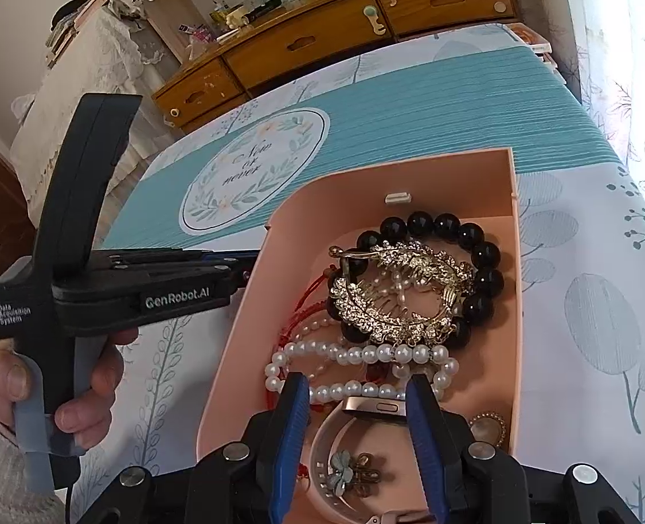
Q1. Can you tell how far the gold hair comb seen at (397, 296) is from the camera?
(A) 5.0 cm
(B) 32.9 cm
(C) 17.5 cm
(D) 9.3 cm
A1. C

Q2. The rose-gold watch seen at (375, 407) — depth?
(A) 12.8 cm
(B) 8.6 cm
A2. A

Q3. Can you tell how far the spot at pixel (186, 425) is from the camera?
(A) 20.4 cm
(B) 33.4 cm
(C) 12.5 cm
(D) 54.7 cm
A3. A

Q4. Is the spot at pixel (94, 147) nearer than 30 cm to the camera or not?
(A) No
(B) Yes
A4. B

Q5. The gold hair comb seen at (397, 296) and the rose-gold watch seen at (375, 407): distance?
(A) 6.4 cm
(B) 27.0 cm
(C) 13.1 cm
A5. A

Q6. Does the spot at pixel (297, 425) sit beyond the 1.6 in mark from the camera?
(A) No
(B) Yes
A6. B

